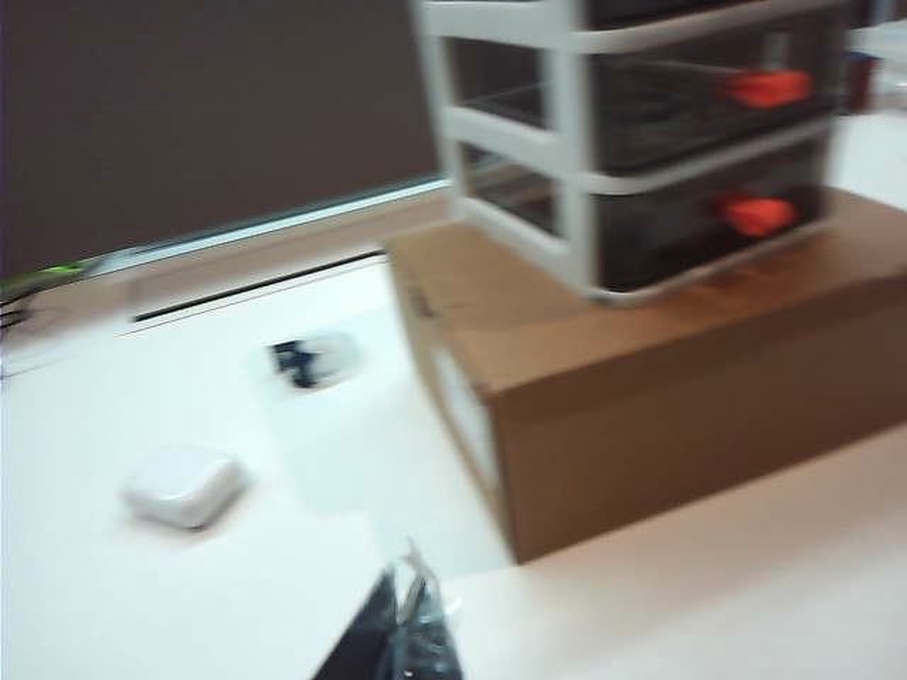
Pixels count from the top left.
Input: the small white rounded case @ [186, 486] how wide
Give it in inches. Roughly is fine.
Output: About 2 in.
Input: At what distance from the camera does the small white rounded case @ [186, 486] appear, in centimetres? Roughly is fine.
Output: About 31 cm.
